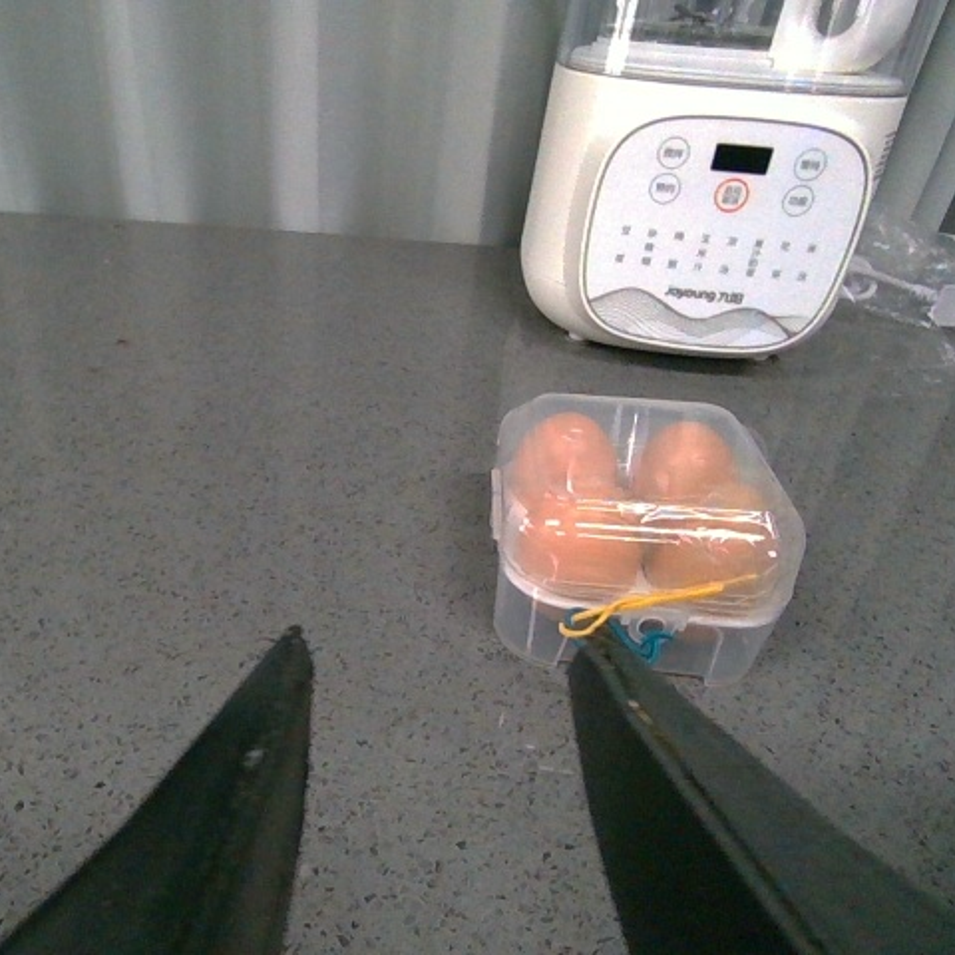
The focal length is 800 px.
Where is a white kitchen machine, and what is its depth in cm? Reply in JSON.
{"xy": [717, 130], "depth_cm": 44.1}
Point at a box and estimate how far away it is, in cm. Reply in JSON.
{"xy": [641, 516], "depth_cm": 27.1}
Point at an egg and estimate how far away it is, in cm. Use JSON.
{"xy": [687, 462], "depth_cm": 30.0}
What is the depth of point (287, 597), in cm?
31.6
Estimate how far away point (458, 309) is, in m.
0.607
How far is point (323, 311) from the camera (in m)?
0.590
